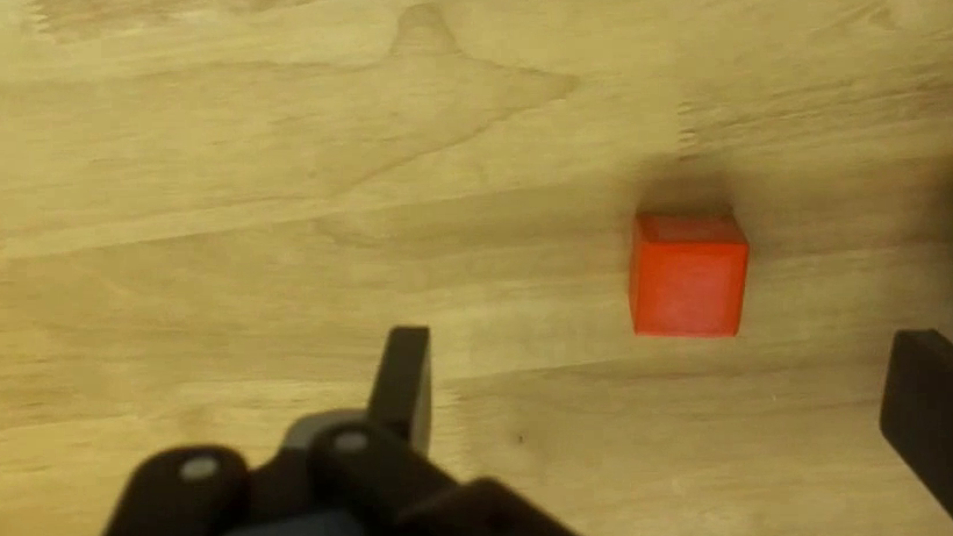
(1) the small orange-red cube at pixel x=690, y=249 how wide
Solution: Roughly 3.9 cm.
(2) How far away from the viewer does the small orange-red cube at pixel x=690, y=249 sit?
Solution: Roughly 29.0 cm.
